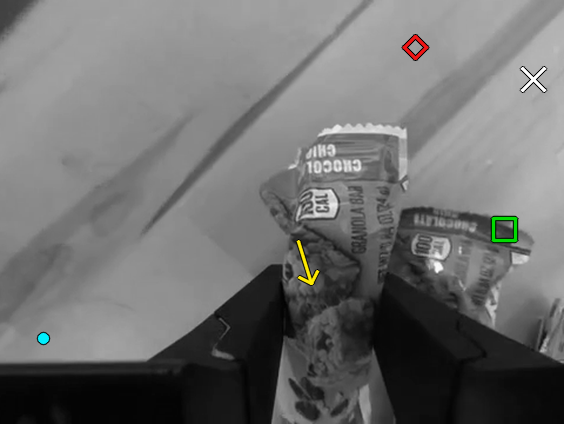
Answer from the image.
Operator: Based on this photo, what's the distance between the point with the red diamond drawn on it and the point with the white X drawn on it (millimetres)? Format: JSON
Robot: {"result_mm": 42}
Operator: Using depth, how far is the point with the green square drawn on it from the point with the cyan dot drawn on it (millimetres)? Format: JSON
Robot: {"result_mm": 146}
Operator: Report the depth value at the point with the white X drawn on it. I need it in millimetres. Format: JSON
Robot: {"result_mm": 120}
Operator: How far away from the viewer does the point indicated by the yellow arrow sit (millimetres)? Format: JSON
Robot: {"result_mm": 85}
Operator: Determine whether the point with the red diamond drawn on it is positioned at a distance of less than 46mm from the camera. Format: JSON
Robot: {"result": false}
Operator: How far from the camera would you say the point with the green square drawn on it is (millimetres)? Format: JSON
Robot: {"result_mm": 107}
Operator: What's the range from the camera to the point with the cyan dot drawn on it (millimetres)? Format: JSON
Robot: {"result_mm": 122}
